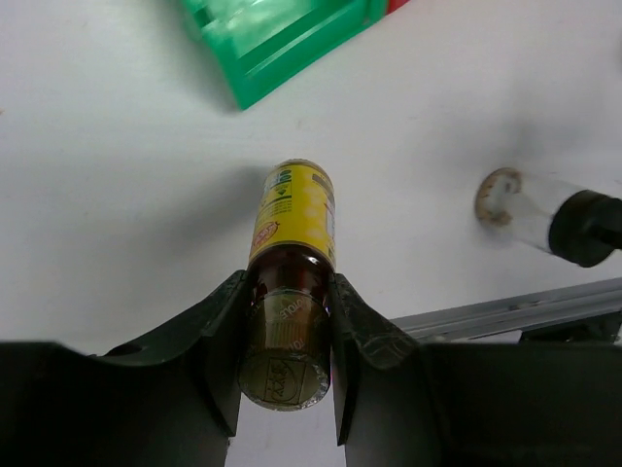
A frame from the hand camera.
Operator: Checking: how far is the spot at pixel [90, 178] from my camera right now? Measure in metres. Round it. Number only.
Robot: 0.26
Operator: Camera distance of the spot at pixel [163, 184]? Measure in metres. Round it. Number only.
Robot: 0.28
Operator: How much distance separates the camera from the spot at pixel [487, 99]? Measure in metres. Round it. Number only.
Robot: 0.35
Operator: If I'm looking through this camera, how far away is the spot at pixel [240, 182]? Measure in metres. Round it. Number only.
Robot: 0.30
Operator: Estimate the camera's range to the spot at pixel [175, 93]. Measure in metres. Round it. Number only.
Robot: 0.26
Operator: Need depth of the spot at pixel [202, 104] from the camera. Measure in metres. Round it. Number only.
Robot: 0.27
